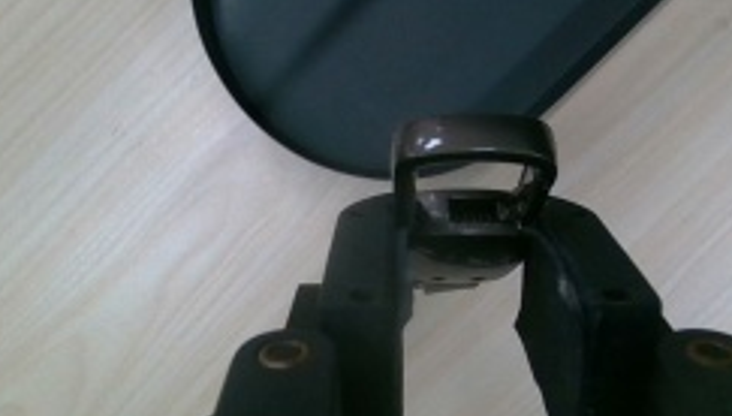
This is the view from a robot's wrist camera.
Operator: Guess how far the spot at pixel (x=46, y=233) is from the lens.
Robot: 286 mm
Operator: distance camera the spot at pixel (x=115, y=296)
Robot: 289 mm
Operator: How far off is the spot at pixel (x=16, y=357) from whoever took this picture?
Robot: 293 mm
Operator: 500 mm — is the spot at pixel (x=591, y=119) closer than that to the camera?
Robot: yes
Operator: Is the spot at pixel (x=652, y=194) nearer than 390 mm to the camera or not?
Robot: yes
